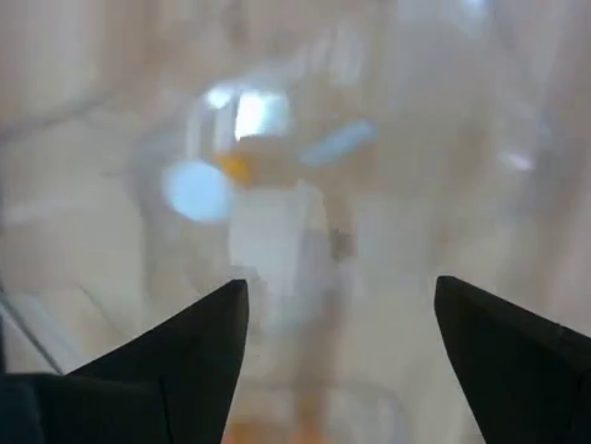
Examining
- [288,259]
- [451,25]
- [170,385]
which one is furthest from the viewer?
[288,259]

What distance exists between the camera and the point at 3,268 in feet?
0.851

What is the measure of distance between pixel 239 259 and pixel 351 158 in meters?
0.092

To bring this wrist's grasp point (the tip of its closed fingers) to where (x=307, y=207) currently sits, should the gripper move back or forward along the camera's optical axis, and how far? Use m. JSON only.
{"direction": "forward", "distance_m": 0.131}

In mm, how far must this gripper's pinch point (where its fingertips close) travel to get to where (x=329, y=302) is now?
149

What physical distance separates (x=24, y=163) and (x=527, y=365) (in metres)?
0.274

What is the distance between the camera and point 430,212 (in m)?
0.237

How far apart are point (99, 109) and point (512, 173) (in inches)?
9.54

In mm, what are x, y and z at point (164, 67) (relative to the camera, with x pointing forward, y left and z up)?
(223, 73, 86)

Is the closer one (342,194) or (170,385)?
(170,385)

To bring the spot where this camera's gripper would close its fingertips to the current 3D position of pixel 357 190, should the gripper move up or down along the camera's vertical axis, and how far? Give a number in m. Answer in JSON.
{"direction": "up", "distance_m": 0.039}

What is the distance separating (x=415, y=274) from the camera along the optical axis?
24.8 cm

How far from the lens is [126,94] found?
228mm

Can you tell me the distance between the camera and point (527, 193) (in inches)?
9.11

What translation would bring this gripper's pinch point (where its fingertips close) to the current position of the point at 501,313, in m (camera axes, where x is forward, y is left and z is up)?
(-0.031, -0.029, 0.002)

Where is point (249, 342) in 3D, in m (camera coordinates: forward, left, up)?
(0.264, 0.030, -0.080)

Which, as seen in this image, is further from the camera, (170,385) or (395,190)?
(395,190)

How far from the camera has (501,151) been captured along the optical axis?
226 millimetres

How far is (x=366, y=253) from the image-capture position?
0.245m

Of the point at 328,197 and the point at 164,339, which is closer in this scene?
the point at 164,339

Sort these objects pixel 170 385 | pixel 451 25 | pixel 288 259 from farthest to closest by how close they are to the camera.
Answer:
pixel 288 259 > pixel 451 25 > pixel 170 385

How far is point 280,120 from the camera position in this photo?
227 mm

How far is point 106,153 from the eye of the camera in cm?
23.7

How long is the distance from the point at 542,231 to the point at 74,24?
0.294m

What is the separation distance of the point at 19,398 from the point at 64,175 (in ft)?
0.783

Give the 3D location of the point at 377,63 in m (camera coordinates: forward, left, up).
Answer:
(0.217, -0.045, 0.086)

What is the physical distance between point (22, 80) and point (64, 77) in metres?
0.025
